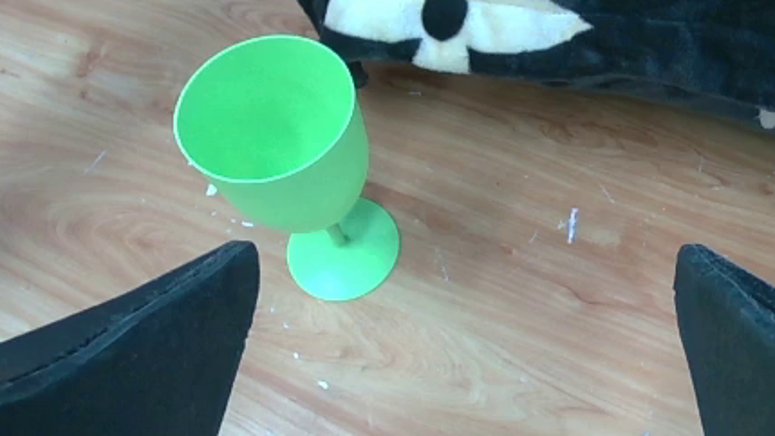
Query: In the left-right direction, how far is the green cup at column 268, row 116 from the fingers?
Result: 11 cm to the left.
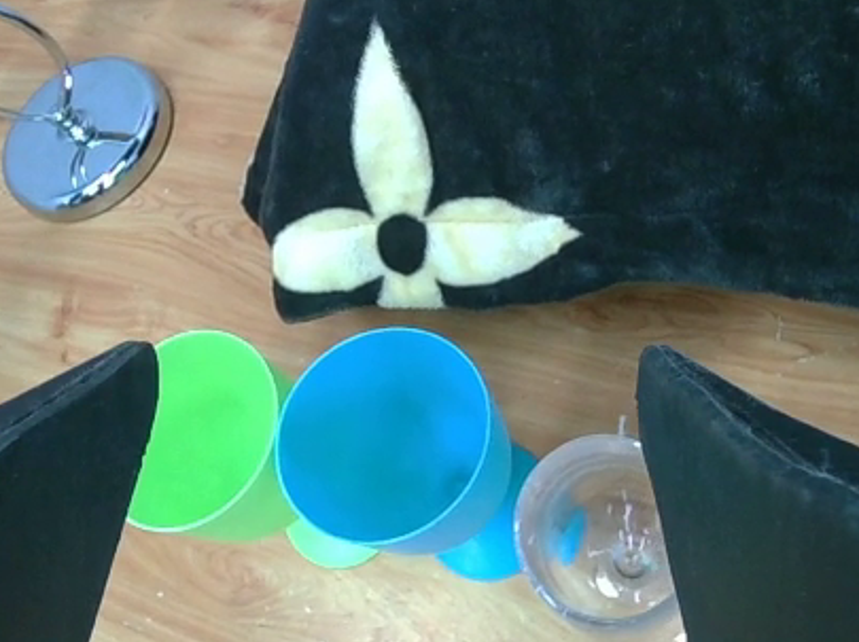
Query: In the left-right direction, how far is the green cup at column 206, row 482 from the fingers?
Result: 10 cm to the left.
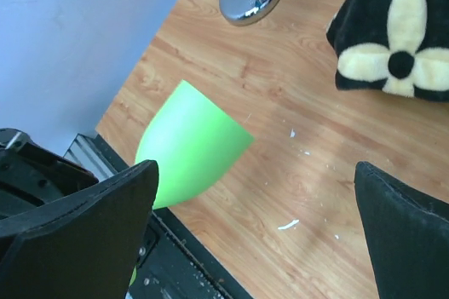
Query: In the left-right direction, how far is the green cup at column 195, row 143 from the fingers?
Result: 5 cm to the left.
